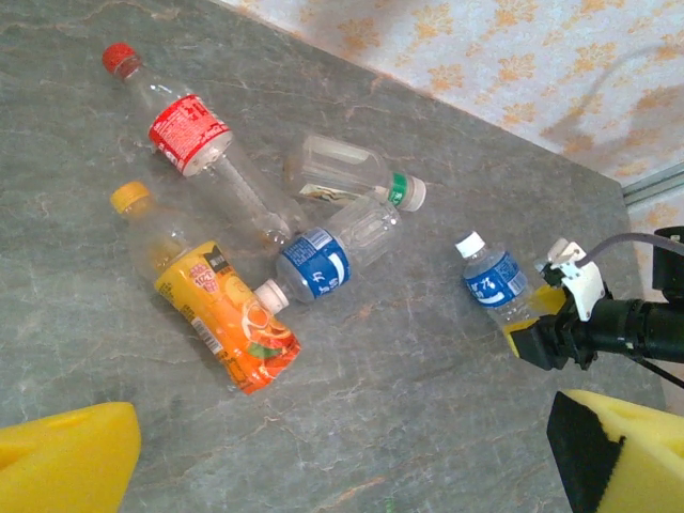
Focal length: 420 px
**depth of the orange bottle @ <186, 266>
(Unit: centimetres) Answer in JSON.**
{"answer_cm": 33.4}

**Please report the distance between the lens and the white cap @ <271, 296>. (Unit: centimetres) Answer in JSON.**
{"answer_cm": 39.1}

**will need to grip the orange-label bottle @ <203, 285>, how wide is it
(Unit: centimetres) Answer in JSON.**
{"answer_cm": 5.7}

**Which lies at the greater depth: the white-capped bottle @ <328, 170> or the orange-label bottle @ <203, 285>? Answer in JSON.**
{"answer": "white-capped bottle"}

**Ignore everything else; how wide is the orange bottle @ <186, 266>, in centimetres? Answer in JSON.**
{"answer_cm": 5.6}

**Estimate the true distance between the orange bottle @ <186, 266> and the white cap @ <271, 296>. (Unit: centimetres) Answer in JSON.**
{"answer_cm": 8.7}

